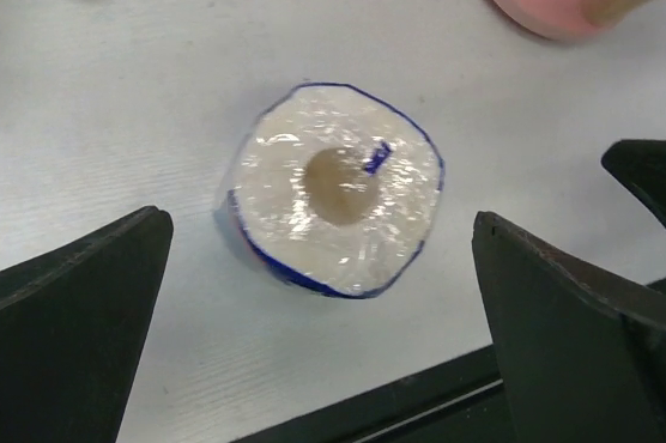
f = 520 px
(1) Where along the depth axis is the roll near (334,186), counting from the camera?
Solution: The camera is 10.0 in from the roll near (334,186).
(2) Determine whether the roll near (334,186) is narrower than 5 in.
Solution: yes
